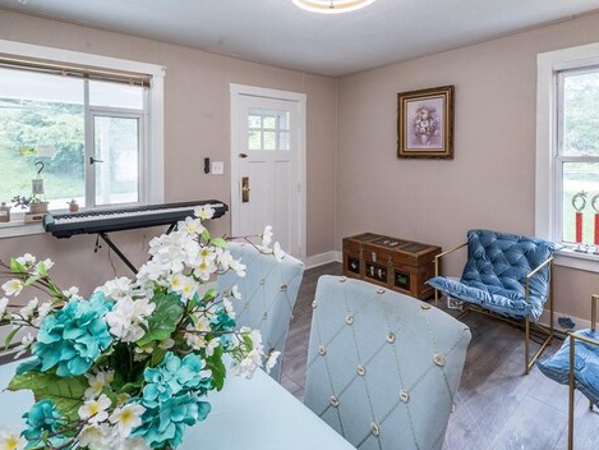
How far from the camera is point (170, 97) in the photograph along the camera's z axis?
3.32 meters

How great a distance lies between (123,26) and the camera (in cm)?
285

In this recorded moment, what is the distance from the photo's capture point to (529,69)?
9.96ft

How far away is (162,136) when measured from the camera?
3279mm

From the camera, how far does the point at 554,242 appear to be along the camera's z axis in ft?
9.97

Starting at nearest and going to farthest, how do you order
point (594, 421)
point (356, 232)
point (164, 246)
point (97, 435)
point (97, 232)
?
1. point (97, 435)
2. point (164, 246)
3. point (594, 421)
4. point (97, 232)
5. point (356, 232)

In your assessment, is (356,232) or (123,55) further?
(356,232)

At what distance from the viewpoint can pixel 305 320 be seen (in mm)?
3255

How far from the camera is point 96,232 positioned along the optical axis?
2589mm

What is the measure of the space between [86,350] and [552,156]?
3.45 metres

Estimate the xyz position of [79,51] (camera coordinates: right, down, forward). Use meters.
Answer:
(-1.71, -1.35, 2.82)

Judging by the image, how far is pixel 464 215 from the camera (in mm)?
3603

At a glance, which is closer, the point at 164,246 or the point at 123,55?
the point at 164,246

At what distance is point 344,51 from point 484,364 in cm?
289

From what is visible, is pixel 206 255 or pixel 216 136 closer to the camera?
pixel 206 255

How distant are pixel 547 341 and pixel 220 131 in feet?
10.7

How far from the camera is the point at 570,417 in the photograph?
1696mm

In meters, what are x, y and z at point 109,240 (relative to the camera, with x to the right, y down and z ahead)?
(-1.46, 0.12, 2.85)

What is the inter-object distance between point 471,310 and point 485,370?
3.18 feet

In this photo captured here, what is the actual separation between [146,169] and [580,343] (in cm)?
328

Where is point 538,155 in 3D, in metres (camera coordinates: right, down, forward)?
(1.92, -0.57, 3.04)

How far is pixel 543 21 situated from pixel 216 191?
10.1 feet

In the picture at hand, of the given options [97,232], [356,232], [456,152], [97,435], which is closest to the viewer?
[97,435]
